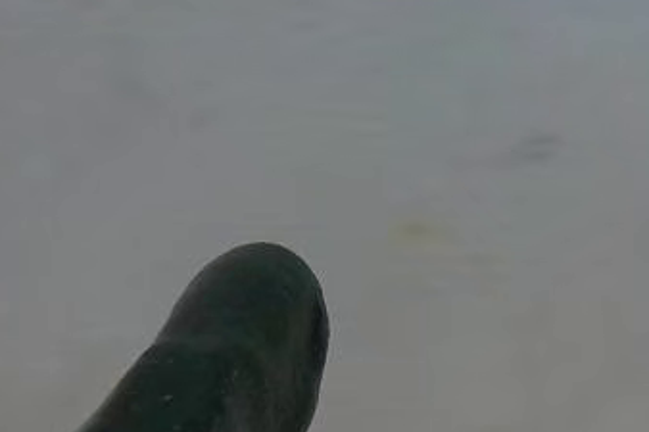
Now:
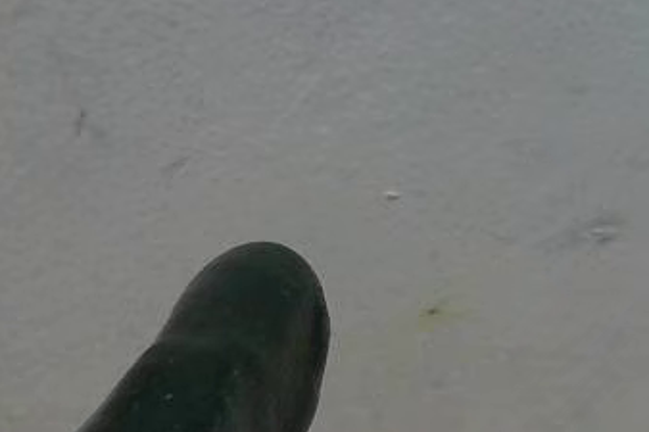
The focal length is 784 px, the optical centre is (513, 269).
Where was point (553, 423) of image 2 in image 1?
[554, 322]
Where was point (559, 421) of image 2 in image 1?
[558, 320]
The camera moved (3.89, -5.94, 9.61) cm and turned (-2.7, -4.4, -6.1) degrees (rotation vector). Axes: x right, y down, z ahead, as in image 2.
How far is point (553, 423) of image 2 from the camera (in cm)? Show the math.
Match in image 1: (554, 322)
Lens distortion: small
With the camera's turn undone = (554, 322) rotated by (2.7, 4.4, 6.1) degrees = (611, 293)
Parallax in y = 293 - 423 = -130 px
Pixels from centre = 293 - 269 = 24 px
Depth = (focal length · move down - pixels from centre · move ahead) / parallax = (784 · (-5.94) - 24 · 9.61) / (-130) = (-4656.96 - 230.64) / (-130) = -4887.6 / (-130) = 37.6 cm
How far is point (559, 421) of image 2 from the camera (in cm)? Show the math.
Match in image 1: (558, 320)
Lens distortion: small
With the camera's turn undone = (558, 320) rotated by (2.7, 4.4, 6.1) degrees = (615, 291)
Parallax in y = 291 - 421 = -130 px
Pixels from centre = 291 - 269 = 22 px
Depth = (focal length · move down - pixels from centre · move ahead) / parallax = (784 · (-5.94) - 22 · 9.61) / (-130) = (-4656.96 - 211.42) / (-130) = -4868.38 / (-130) = 37.4 cm
